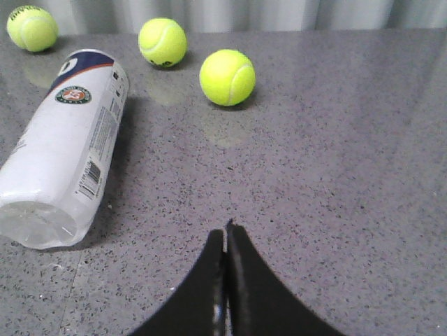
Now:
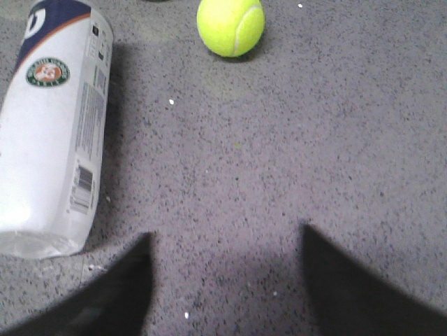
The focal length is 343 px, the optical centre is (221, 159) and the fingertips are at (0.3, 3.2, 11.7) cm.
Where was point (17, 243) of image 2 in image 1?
[23, 226]
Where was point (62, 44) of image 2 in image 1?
[88, 79]
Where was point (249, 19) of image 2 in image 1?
[242, 73]
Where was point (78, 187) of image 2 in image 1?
[87, 176]
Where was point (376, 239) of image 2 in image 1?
[359, 242]
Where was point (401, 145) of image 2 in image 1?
[377, 170]
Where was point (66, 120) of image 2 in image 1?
[84, 127]
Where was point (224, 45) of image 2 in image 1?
[221, 94]
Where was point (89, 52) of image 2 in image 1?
[108, 88]
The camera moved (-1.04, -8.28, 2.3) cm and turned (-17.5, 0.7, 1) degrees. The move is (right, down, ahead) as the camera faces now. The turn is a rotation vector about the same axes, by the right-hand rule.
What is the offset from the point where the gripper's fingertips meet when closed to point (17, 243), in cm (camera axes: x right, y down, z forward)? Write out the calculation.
In image 1: (23, 226)
Lens distortion: small
With the camera's turn undone = (23, 226) rotated by (17.5, -0.7, -1) degrees = (20, 124)
Parallax in y = 124 - 243 = -119 px
Pixels from centre = 124 - 159 = -35 px
Depth = (focal length × move down - pixels from centre × move ahead) / parallax = (343 × (-8.28) - (-35) × 2.3) / (-119) = (-2840.04 - (-80.5)) / (-119) = -2759.54 / (-119) = 23.2 cm
Right of the camera ≈ -13.6 cm
Down from the camera ≈ 5.6 cm
Offset = (right, down, depth) - fingertips = (-13.6, 5.6, 23.2) - (0.3, 3.2, 11.7) = (-13.9, 2.4, 11.5) cm
Would closing now pinch that exact spot? no
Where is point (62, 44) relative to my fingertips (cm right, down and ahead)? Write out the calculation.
In image 1: (88, 79)
Lens distortion: small
With the camera's turn undone = (88, 79) rotated by (17.5, -0.7, -1) degrees = (63, -42)
Parallax in y = -42 - 44 = -86 px
Pixels from centre = -42 - 159 = -201 px
Depth = (focal length × move down - pixels from centre × move ahead) / parallax = (343 × (-8.28) - (-201) × 2.3) / (-86) = (-2840.04 - (-462.3)) / (-86) = -2377.74 / (-86) = 27.6 cm
Right of the camera ≈ -12.7 cm
Down from the camera ≈ -9.2 cm
Offset = (right, down, depth) - fingertips = (-12.7, -9.2, 27.6) - (0.3, 3.2, 11.7) = (-13.0, -12.4, 15.9) cm
Would closing now pinch that exact spot? no
